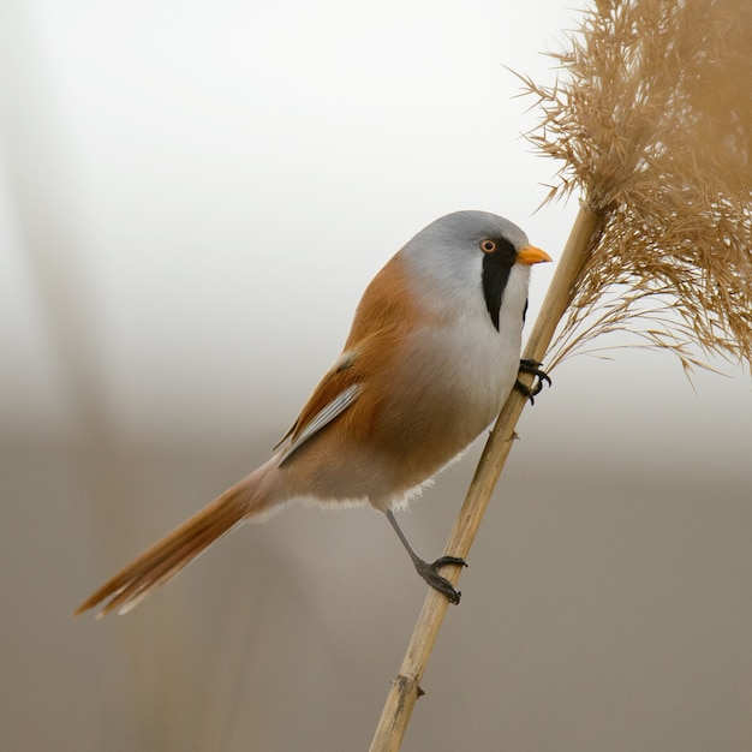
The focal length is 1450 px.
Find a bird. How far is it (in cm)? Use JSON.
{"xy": [386, 398], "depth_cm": 35.7}
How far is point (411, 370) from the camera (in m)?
0.35
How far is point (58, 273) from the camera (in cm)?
28.4
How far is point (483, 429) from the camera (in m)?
0.35
